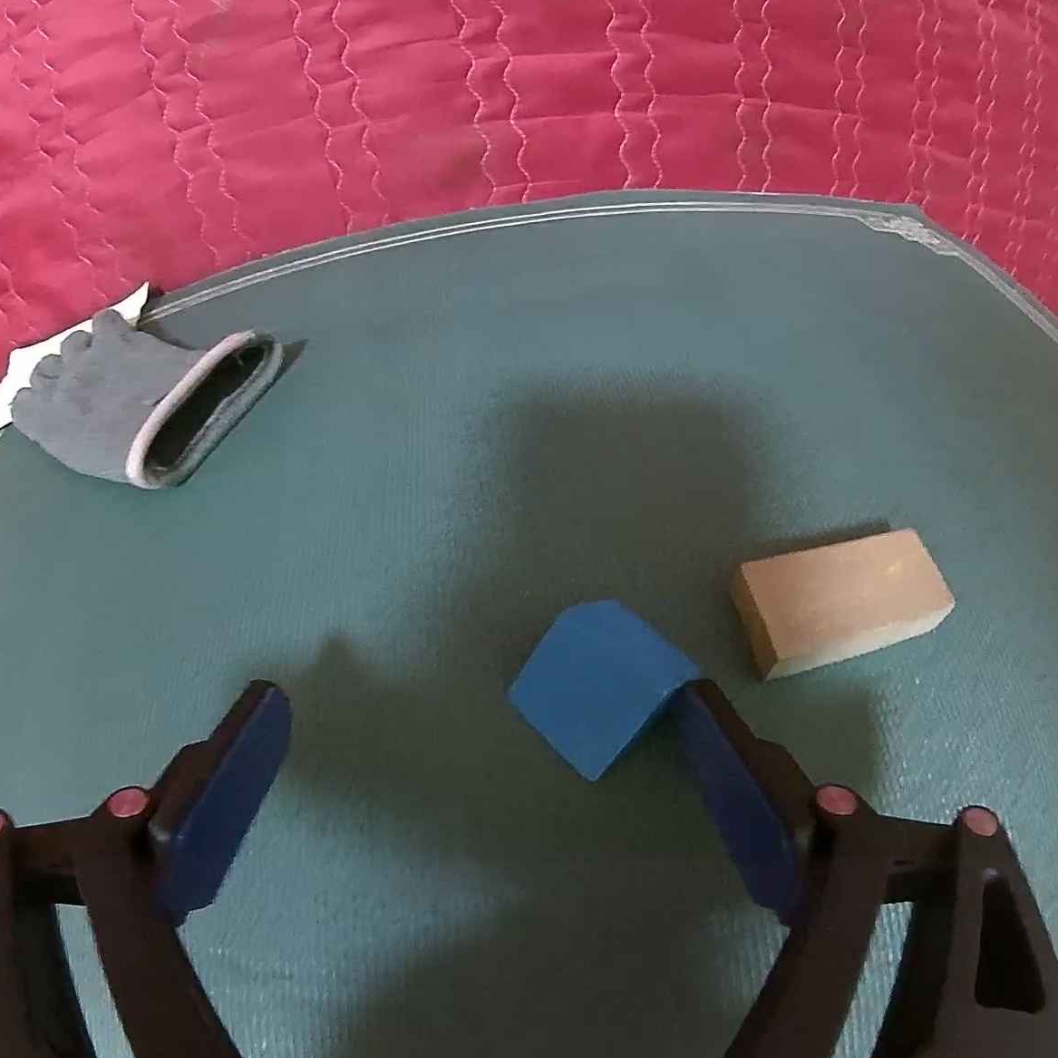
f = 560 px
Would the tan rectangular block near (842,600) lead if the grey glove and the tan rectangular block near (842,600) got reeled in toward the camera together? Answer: Yes
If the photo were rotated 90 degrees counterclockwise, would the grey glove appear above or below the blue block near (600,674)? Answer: Below
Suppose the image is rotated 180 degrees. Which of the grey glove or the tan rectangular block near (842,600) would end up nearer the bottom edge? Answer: The grey glove
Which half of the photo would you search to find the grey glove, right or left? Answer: Left
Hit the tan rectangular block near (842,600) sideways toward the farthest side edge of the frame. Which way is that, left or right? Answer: Left
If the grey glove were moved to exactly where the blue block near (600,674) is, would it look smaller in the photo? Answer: No
